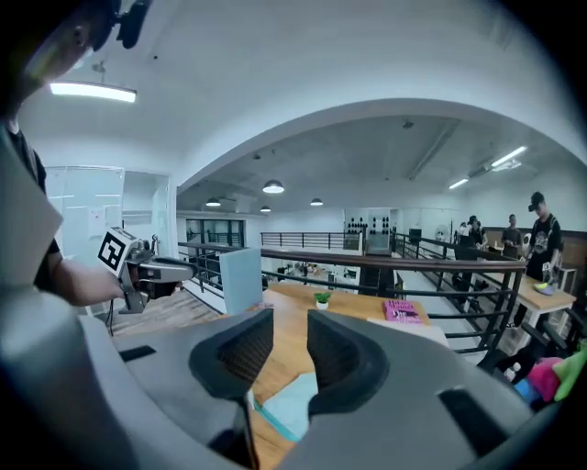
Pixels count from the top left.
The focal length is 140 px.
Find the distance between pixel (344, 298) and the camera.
Around 78.9 centimeters.
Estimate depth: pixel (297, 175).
Around 509.0 centimeters.
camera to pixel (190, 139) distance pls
Around 197.3 centimeters.
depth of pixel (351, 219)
Around 668.5 centimeters.
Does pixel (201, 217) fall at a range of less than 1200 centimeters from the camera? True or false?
True.
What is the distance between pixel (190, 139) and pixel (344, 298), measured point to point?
Around 351.4 centimeters.
